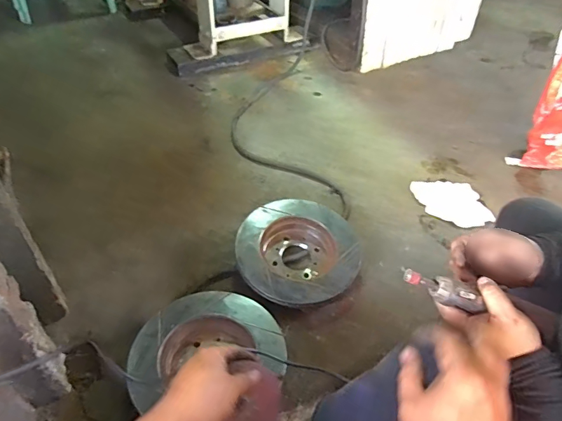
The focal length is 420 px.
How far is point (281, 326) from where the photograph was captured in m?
0.767

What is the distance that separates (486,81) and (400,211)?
817mm

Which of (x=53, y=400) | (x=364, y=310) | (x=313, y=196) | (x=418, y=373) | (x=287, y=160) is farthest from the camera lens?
(x=287, y=160)

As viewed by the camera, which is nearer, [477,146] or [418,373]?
[418,373]

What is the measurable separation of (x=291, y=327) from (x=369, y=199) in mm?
422

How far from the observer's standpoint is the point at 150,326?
2.416ft

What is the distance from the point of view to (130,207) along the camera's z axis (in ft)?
3.513

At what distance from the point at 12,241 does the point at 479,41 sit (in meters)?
1.808

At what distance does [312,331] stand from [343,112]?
823 millimetres

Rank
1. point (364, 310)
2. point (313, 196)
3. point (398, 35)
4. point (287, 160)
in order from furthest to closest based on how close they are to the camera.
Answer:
point (398, 35) → point (287, 160) → point (313, 196) → point (364, 310)

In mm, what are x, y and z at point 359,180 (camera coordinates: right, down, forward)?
(206, -80, 1106)

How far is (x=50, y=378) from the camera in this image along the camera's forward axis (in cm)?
64.6

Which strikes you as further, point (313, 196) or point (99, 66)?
point (99, 66)

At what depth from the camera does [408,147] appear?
4.045 ft

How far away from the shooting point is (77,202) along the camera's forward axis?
3.501 feet

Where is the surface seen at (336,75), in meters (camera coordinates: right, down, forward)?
(0.203, -0.491, 1.537)

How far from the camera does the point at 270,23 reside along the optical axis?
62.27 inches

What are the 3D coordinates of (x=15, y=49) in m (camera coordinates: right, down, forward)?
(-1.024, -0.620, 1.613)

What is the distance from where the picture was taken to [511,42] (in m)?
1.741

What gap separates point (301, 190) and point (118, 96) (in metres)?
0.817

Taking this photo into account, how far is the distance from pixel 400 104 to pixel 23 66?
4.550 feet

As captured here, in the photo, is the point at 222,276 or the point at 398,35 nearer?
the point at 222,276

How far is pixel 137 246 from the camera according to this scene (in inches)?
37.69
